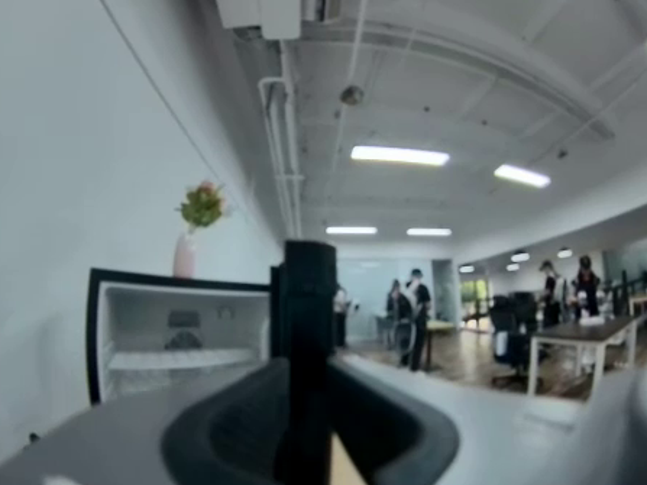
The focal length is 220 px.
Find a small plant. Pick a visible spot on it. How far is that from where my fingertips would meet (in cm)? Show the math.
Where the fingertips would meet: at (318, 353), depth ≈ 11.0 cm
Small plant: at (204, 206), depth ≈ 56.2 cm
Forward = object depth - fingertip depth = 56.2 - 11.0 = 45.2 cm
Right of the fingertips ≈ -27.9 cm
Down from the fingertips ≈ -18.4 cm
Distance = √(forward² + right² + down²) = √(45.2² + (-27.9)² + (-18.4)²) = 56.2 cm
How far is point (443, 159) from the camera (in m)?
2.298
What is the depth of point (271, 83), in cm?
162.3
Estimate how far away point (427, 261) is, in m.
5.066
